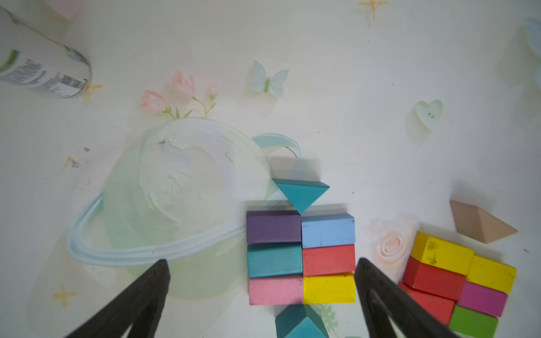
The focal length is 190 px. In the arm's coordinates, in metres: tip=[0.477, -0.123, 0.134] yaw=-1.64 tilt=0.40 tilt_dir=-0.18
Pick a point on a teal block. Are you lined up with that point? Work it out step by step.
Teal block: at (273, 259)
Going straight down, the gripper lands at: (259, 203)
Error right in the picture ≈ 0.014 m
Error up in the picture ≈ -0.054 m
Picture right, in the arm's axes = (cos(yaw), sin(yaw)) = (cos(-1.64), sin(-1.64)) = (-0.069, -0.998)
Picture up, in the arm's axes = (-sin(yaw), cos(yaw)) = (0.998, -0.069)
Move = error right * picture right + error up * picture up = 0.014 * (-0.069, -0.998) + (-0.054) * (0.998, -0.069) = (-0.055, -0.010) m
Goal = tip + move = (0.477, -0.123) + (-0.055, -0.010) = (0.422, -0.133) m
Distance to move = sqrt((-0.055)^2 + (-0.010)^2) = 0.056 m
Lined up (within 0.02 m)? 0.056 >= 0.02, so no
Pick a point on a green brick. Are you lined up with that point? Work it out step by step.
Green brick: at (472, 323)
Going straight down, the gripper lands at: (259, 203)
Error right in the picture ≈ 0.253 m
Error up in the picture ≈ -0.138 m
Picture right, in the arm's axes = (cos(yaw), sin(yaw)) = (cos(-1.64), sin(-1.64)) = (-0.069, -0.998)
Picture up, in the arm's axes = (-sin(yaw), cos(yaw)) = (0.998, -0.069)
Move = error right * picture right + error up * picture up = 0.253 * (-0.069, -0.998) + (-0.138) * (0.998, -0.069) = (-0.155, -0.243) m
Goal = tip + move = (0.477, -0.123) + (-0.155, -0.243) = (0.322, -0.366) m
Distance to move = sqrt((-0.155)^2 + (-0.243)^2) = 0.288 m
Lined up (within 0.02 m)? 0.288 >= 0.02, so no
